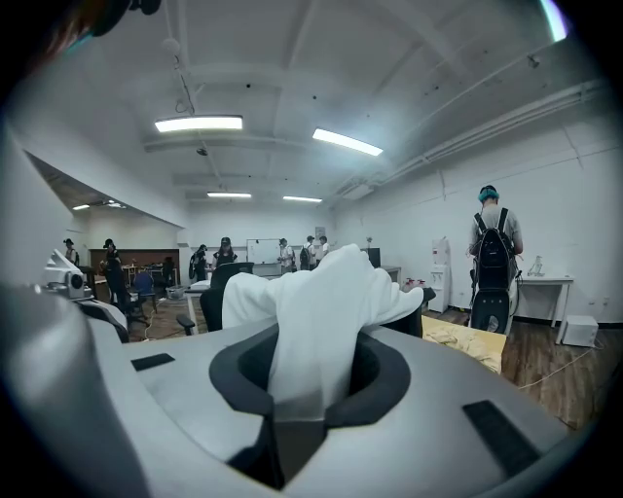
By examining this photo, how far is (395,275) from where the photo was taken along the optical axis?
11.159 ft

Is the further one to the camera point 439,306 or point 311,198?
point 311,198

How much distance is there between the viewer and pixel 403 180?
317.0 centimetres

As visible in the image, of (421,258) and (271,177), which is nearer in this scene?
(421,258)

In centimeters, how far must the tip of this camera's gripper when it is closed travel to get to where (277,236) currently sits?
569.1

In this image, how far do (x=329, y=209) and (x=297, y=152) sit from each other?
127.70 inches

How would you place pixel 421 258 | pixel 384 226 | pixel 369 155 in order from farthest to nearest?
pixel 384 226 → pixel 369 155 → pixel 421 258

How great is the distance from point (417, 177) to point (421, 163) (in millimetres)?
633

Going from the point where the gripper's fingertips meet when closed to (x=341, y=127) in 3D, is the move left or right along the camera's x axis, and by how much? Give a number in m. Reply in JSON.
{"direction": "right", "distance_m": 0.610}

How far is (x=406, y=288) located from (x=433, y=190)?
2161 mm

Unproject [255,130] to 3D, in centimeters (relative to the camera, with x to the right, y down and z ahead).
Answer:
(-122.1, -246.8, 256.5)

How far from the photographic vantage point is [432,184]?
2.471 meters

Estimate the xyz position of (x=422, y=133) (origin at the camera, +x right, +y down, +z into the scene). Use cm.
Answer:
(226.2, -230.6, 215.5)

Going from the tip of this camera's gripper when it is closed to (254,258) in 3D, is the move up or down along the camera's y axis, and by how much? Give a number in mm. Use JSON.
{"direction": "down", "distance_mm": 420}

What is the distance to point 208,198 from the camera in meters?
4.636

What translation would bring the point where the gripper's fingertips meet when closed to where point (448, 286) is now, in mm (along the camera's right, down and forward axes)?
(2511, 697, 1995)

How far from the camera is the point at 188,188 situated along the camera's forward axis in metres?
3.862

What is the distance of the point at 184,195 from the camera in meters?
4.189

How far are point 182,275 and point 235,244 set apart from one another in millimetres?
2454

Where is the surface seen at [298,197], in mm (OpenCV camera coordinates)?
(-477, -1609, 4778)

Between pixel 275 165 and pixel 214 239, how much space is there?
352.9 cm

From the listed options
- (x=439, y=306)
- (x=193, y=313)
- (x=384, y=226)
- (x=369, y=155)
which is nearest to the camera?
(x=193, y=313)

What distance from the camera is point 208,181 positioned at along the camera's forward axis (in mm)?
3999

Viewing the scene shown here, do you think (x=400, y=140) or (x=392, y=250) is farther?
(x=392, y=250)

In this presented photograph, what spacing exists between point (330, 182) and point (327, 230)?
2.059 metres

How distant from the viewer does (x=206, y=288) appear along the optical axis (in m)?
1.684

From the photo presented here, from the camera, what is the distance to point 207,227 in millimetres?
4846
